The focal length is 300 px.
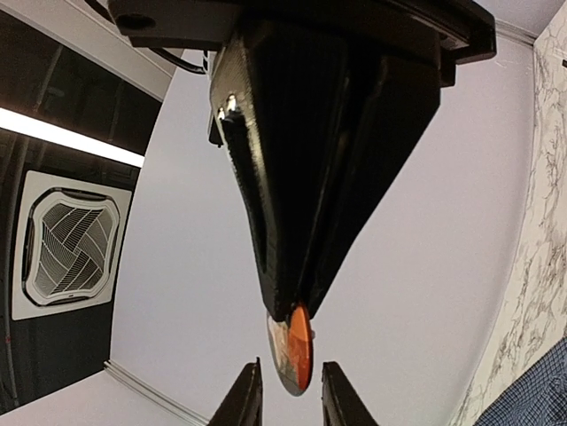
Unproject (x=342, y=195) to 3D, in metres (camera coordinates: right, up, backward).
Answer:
(0.012, 0.005, -0.066)

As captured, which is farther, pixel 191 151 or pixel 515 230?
pixel 191 151

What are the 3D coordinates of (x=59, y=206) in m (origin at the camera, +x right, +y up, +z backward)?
(-1.320, 0.069, -1.367)

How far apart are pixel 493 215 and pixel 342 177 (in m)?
0.626

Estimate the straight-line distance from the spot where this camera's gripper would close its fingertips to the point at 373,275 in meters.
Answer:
0.535

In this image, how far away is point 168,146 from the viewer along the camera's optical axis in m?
0.750

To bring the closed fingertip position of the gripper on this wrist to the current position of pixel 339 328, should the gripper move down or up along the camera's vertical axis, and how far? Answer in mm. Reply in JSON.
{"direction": "down", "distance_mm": 183}

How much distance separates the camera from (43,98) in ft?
3.594

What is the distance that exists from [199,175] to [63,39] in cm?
129.6

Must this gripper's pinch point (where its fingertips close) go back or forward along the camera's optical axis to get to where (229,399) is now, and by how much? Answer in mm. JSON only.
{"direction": "back", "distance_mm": 25}

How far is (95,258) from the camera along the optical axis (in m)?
1.707

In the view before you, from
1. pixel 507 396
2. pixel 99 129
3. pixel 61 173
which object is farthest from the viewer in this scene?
pixel 99 129

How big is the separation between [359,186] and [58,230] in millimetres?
1879

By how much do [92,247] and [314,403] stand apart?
174.2 cm

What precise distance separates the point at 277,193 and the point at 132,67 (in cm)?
207.8

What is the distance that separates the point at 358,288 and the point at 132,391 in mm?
723

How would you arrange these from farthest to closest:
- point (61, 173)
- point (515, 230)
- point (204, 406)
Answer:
point (61, 173) → point (204, 406) → point (515, 230)

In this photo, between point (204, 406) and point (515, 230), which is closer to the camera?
point (515, 230)

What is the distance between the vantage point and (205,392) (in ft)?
2.242

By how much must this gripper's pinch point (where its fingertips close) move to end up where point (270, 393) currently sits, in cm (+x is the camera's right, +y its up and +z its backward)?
(-4.7, -36.9, -54.5)

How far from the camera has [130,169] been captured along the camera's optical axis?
197.5cm

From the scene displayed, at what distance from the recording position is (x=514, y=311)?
0.430m

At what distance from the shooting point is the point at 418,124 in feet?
0.199

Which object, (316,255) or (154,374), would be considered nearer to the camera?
(316,255)

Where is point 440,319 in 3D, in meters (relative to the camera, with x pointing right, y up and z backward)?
(0.317, -0.210, -0.548)

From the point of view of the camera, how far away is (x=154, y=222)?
746mm

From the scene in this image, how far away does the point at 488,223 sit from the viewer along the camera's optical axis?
0.532 metres
